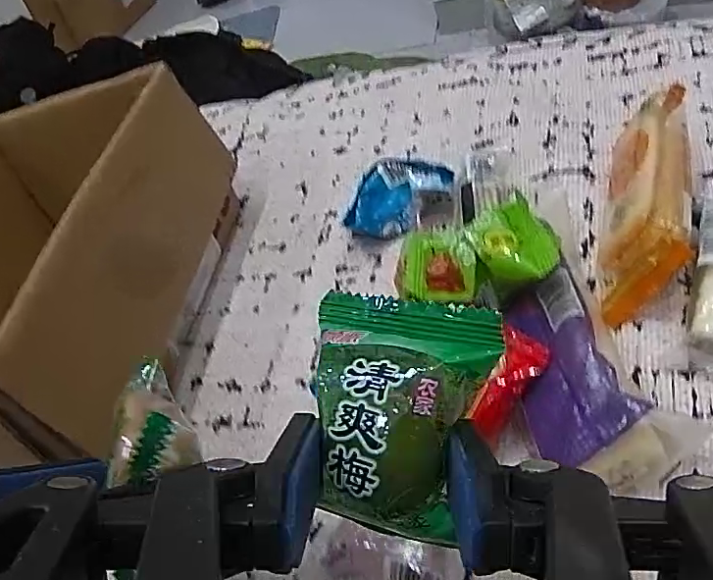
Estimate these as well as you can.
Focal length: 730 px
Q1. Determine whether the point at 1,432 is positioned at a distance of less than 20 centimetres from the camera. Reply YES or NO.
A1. NO

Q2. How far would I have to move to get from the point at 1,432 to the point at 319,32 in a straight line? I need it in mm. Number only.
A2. 1444

